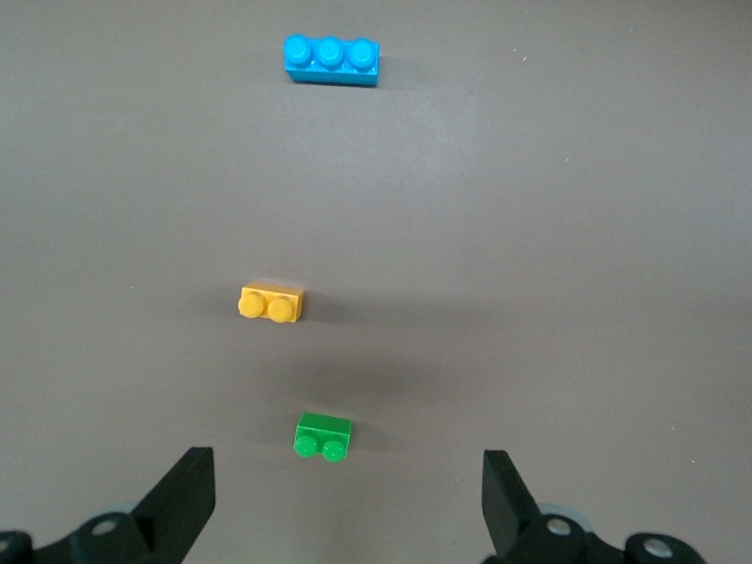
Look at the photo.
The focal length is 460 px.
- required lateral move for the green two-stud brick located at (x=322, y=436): Left
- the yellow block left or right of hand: Left
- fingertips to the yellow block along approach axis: 32 centimetres
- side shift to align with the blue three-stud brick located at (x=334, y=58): 3 centimetres to the left
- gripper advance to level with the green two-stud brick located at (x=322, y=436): 35 centimetres
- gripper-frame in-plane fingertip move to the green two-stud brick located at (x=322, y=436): 6 centimetres to the left, 14 centimetres down
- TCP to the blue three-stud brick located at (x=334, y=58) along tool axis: 30 centimetres
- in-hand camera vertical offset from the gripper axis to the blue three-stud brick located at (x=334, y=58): 26 centimetres up
